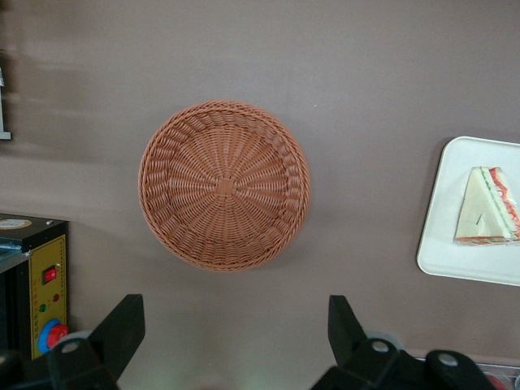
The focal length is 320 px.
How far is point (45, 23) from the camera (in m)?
0.540
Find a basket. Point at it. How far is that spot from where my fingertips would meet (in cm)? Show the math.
Where the fingertips would meet: pixel (238, 300), depth ~ 16.3 cm
Basket: pixel (224, 183), depth ~ 57.7 cm
Forward = object depth - fingertip depth = 57.7 - 16.3 = 41.4 cm
Right of the fingertips ~ -5.6 cm
Down from the fingertips ~ -8.2 cm
Straight-line distance = sqrt(forward**2 + right**2 + down**2) = sqrt(41.4**2 + (-5.6)**2 + (-8.2)**2) = 42.6 cm
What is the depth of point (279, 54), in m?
0.543
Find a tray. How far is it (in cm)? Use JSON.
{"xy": [496, 264], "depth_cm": 60.8}
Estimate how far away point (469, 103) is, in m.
0.554
